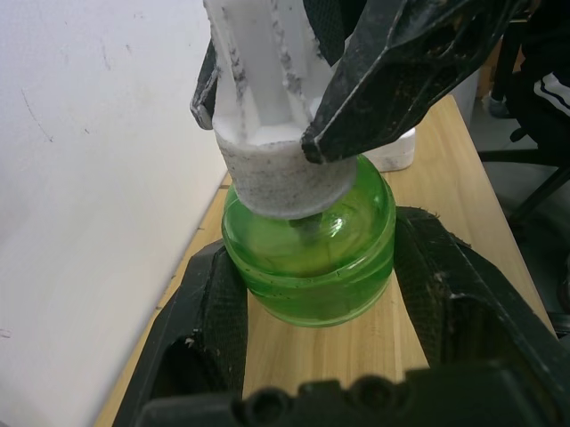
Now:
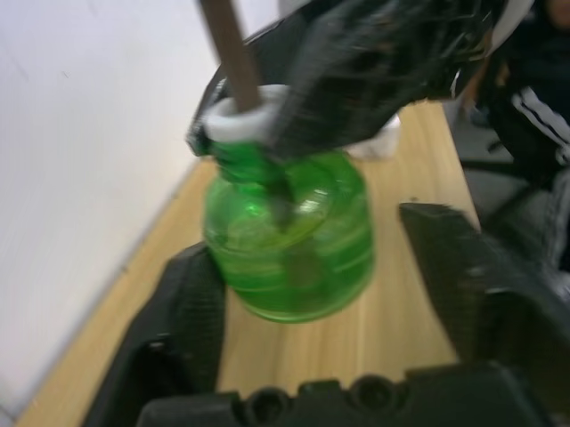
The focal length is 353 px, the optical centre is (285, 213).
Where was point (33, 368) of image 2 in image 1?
[82, 413]
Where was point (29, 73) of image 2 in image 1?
[54, 134]
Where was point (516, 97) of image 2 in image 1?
[533, 82]
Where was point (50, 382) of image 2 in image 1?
[99, 426]
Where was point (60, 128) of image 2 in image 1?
[85, 180]
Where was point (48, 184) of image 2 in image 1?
[80, 234]
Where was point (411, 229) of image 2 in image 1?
on the gripper
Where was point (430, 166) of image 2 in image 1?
[451, 170]
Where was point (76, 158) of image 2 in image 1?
[103, 206]
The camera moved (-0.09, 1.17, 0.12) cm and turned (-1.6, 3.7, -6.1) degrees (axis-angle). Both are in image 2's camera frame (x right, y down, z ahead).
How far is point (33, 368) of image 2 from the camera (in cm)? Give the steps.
In image 1: (82, 413)
Lens distortion: small
Without the rotation = (82, 413) rotated by (1.6, -3.7, 6.1) degrees = (33, 384)
Parallax in y = 384 - 368 = 16 px
Pixels from centre = 384 - 213 = 171 px
Depth = (focal length * move down - pixels from centre * move ahead) / parallax = (353 * 1.17 - 171 * 0.12) / 16 = (413.01 - 20.52) / 16 = 392.49 / 16 = 24.5 cm
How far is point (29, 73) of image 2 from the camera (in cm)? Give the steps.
In image 1: (54, 134)
Lens distortion: small
Without the rotation = (54, 134) rotated by (1.6, -3.7, 6.1) degrees = (29, 93)
Parallax in y = 93 - 73 = 20 px
Pixels from centre = 93 - 213 = -120 px
Depth = (focal length * move down - pixels from centre * move ahead) / parallax = (353 * 1.17 - (-120) * 0.12) / 20 = (413.01 - (-14.4)) / 20 = 427.41 / 20 = 21.4 cm
